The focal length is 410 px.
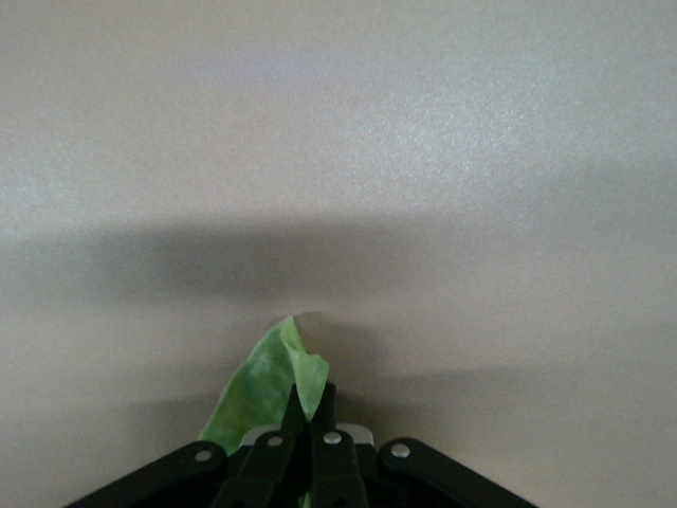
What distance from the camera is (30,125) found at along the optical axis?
146mm

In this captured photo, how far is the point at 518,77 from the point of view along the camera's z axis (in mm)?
137

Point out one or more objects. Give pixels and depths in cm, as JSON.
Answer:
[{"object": "lettuce", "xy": [266, 389], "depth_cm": 14.8}]

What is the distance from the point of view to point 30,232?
0.151m

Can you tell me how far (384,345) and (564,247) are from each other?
73mm

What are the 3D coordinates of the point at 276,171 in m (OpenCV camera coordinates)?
(-0.023, -0.030, 0.145)

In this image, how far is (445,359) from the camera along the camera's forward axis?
5.98 inches

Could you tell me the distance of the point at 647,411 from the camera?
15.2cm

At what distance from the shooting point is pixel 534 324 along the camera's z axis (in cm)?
14.9

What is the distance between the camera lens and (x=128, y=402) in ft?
0.523

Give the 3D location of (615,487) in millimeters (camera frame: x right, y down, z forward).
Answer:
(106, 89, 157)

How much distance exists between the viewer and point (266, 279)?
0.494 feet

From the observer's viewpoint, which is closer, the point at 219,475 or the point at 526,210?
the point at 219,475

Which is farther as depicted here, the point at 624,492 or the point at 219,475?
the point at 624,492

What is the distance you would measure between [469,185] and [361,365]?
76 mm

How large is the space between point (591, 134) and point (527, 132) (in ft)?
0.072

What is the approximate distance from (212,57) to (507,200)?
11.3cm
